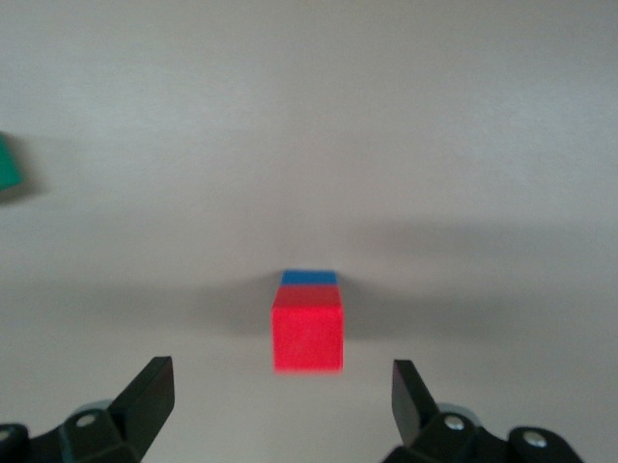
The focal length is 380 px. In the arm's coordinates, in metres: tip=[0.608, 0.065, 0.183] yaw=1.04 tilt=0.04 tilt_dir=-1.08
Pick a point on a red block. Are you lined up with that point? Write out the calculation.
Red block: at (307, 313)
Spot straight below the gripper: (300, 276)
Offset right in the picture: about 0.007 m
Offset up in the picture: about -0.008 m
Picture right, in the arm's axes = (cos(yaw), sin(yaw)) = (cos(1.04), sin(1.04)) = (0.506, 0.862)
Picture up, in the arm's axes = (-sin(yaw), cos(yaw)) = (-0.862, 0.506)
Move = offset right * picture right + offset up * picture up = 0.007 * (0.506, 0.862) + (-0.008) * (-0.862, 0.506) = (0.010, 0.002) m
New position = tip + move = (0.608, 0.065) + (0.010, 0.002) = (0.618, 0.067) m
Length of the move = sqrt(0.010^2 + 0.002^2) = 0.010 m
Lined up (within 0.02 m)? 0.010 < 0.02, so yes
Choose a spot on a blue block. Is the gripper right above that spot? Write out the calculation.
Blue block: at (293, 277)
Spot straight below the gripper: (300, 276)
Offset right in the picture: about -0.007 m
Offset up in the picture: about -0.003 m
Picture right, in the arm's axes = (cos(yaw), sin(yaw)) = (cos(1.04), sin(1.04)) = (0.506, 0.862)
Picture up, in the arm's axes = (-sin(yaw), cos(yaw)) = (-0.862, 0.506)
Move = offset right * picture right + offset up * picture up = -0.007 * (0.506, 0.862) + (-0.003) * (-0.862, 0.506) = (-0.001, -0.008) m
New position = tip + move = (0.608, 0.065) + (-0.001, -0.008) = (0.607, 0.057) m
Length of the move = sqrt((-0.001)^2 + (-0.008)^2) = 0.008 m
Lined up (within 0.02 m)? 0.008 < 0.02, so yes
